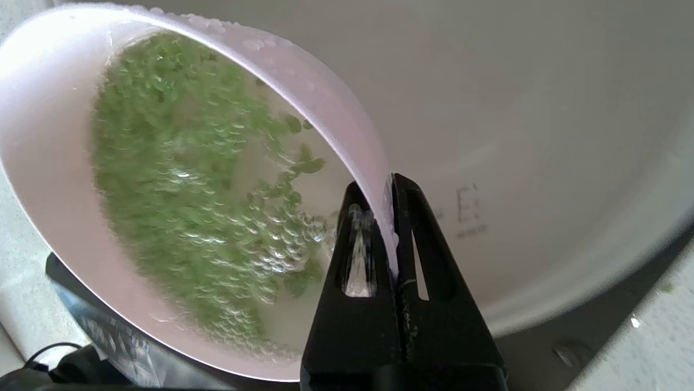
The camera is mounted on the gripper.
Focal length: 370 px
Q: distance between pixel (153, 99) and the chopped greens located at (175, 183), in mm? About 34 millimetres.
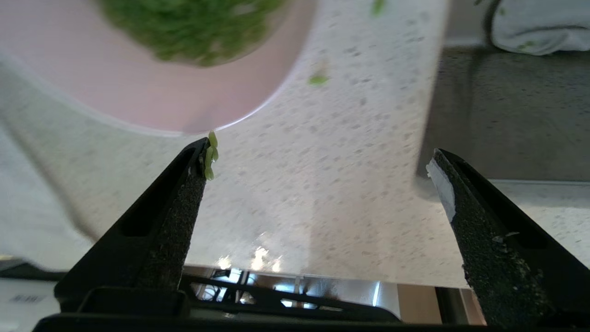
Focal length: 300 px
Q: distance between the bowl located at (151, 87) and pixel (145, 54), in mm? About 15 millimetres.
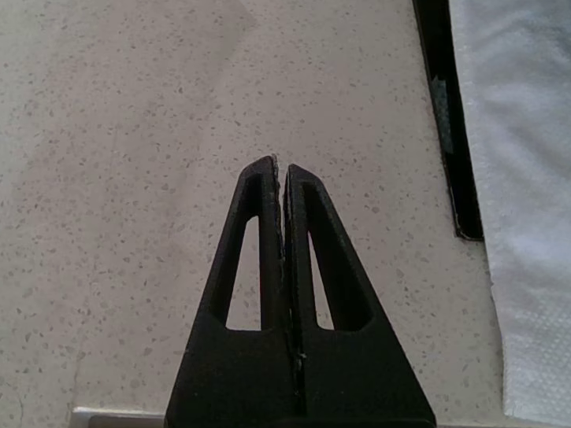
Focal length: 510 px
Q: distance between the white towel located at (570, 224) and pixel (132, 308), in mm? About 261 millimetres.
